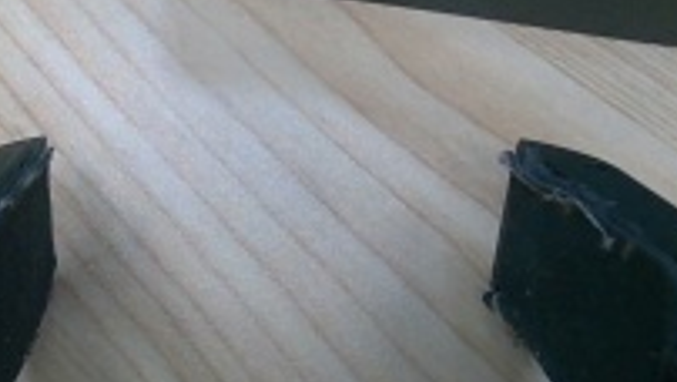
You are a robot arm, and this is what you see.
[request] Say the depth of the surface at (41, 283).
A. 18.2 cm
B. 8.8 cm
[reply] B
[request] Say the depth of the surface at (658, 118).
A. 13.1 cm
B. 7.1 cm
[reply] A
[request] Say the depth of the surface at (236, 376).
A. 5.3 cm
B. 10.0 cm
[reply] B
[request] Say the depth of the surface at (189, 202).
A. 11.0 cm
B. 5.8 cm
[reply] A
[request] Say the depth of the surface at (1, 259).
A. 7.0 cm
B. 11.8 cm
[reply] A
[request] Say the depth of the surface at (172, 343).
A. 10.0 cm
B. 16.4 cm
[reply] A
